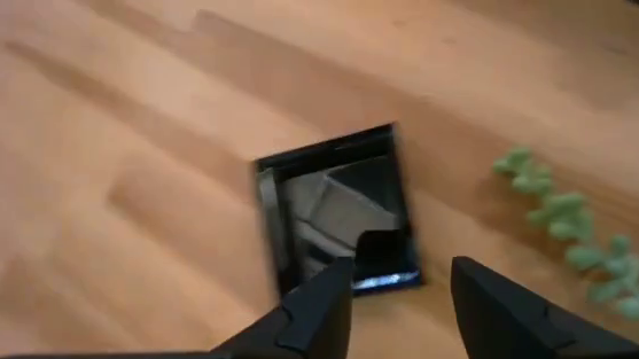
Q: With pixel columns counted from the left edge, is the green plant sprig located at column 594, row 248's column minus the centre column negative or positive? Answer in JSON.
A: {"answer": "positive"}
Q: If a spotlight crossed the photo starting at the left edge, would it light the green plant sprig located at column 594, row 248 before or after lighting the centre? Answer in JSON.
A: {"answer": "after"}
